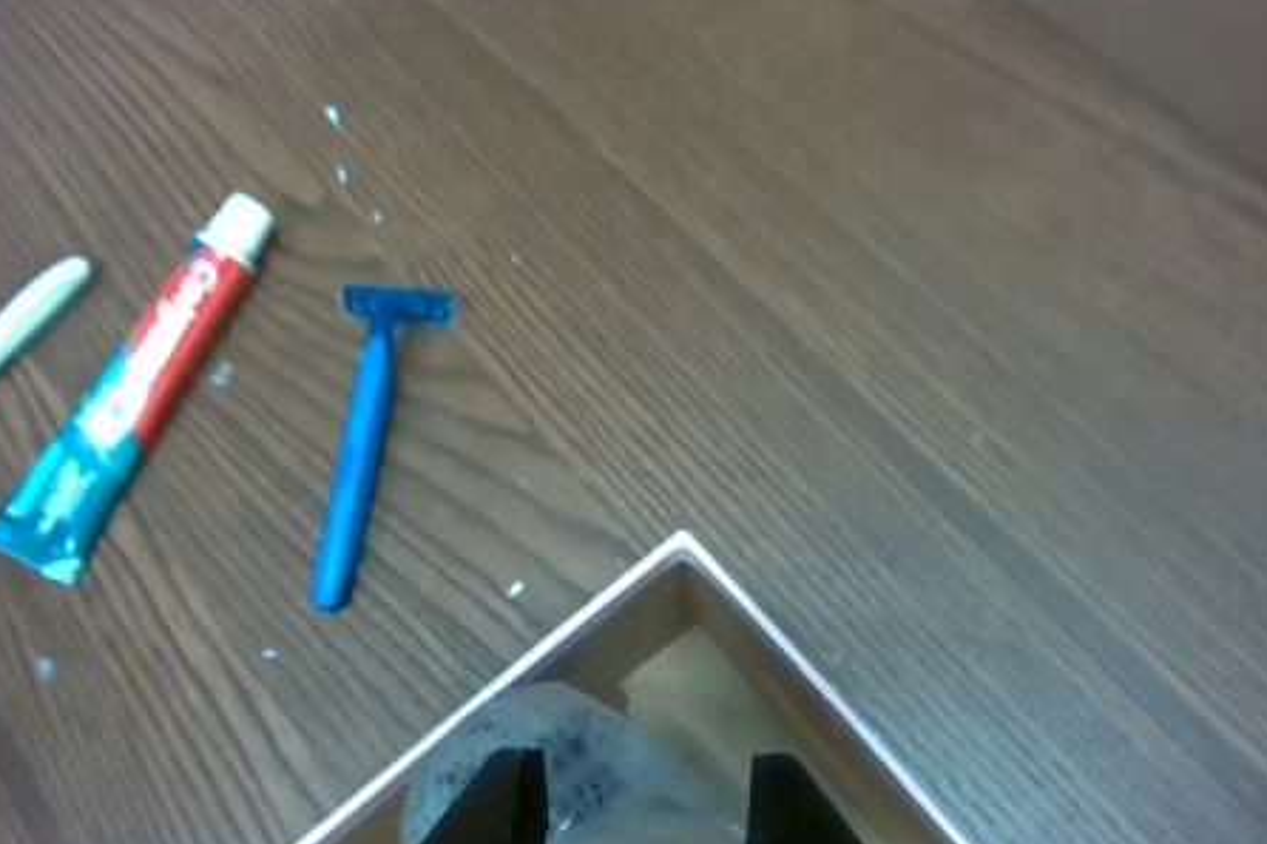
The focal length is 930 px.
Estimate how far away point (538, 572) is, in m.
0.300
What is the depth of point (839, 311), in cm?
32.1
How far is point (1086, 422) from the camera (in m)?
0.301
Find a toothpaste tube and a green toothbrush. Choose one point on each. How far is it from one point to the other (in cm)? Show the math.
Toothpaste tube: at (44, 529), depth ~ 30.7 cm
Green toothbrush: at (32, 308), depth ~ 34.1 cm
Difference across the image ~ 8.5 cm
Depth difference = 34.1 - 30.7 = 3.4 cm
Straight-line distance = sqrt(difference across the image**2 + depth difference**2) = sqrt(8.5**2 + 3.4**2) = 9.2 cm
